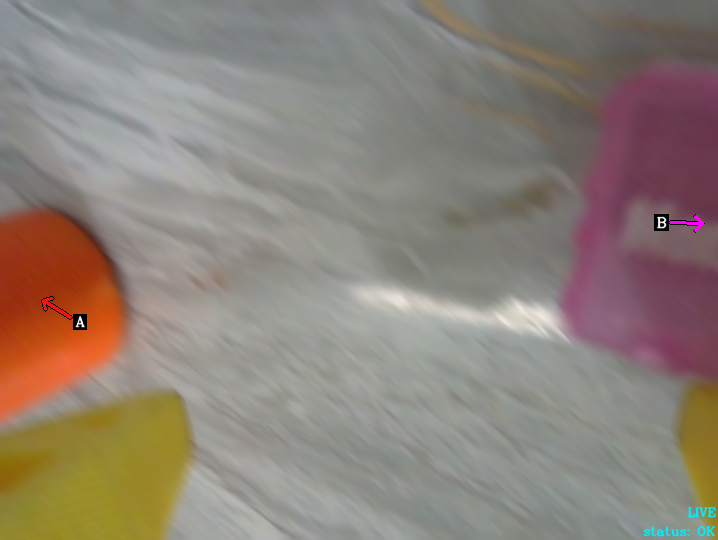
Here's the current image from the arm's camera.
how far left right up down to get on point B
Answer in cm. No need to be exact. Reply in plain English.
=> That's 4 centimeters right and 3 centimeters up.
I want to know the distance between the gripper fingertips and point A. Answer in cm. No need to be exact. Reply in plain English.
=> It's 11 centimeters.
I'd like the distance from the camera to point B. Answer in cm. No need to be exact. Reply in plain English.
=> I'd say 9 centimeters.
